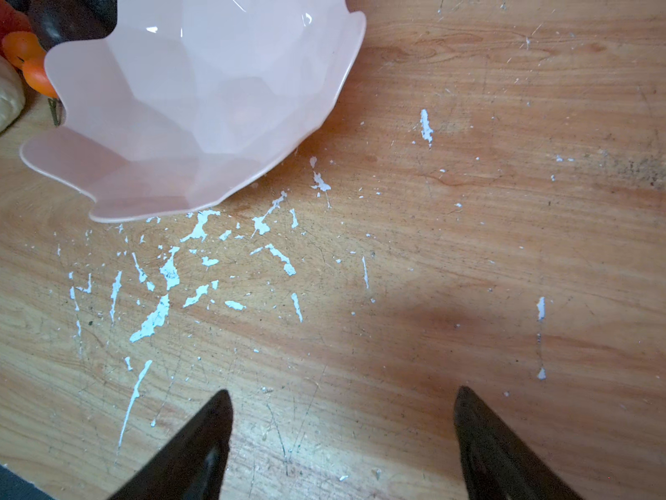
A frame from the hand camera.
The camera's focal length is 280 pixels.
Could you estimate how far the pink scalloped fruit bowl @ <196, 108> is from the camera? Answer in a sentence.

The distance between the lens and the pink scalloped fruit bowl @ <196, 108> is 26.4 centimeters.

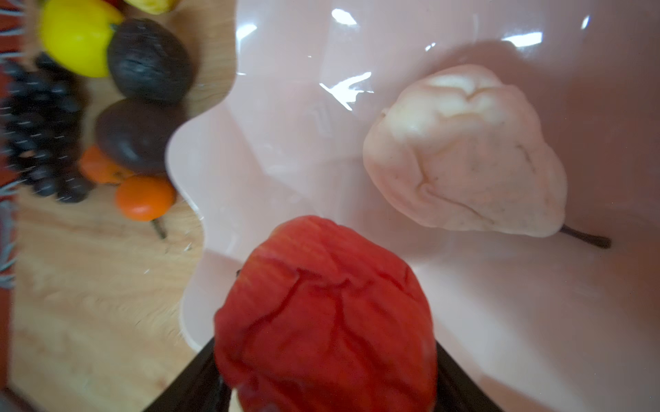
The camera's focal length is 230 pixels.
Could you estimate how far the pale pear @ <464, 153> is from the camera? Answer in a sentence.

The distance between the lens and the pale pear @ <464, 153> is 8.5 centimeters.

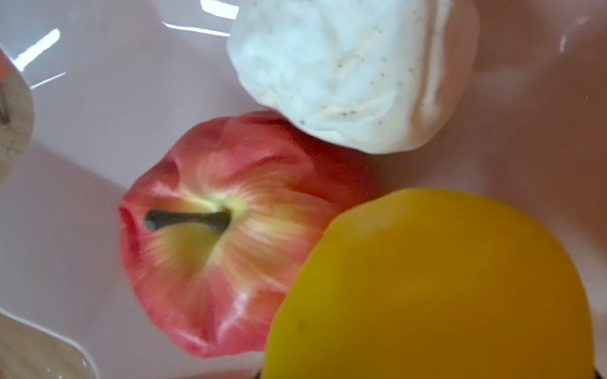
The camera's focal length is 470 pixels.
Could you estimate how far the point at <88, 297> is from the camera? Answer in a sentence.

The distance between the lens and the point at <88, 297> is 20.6 centimeters.

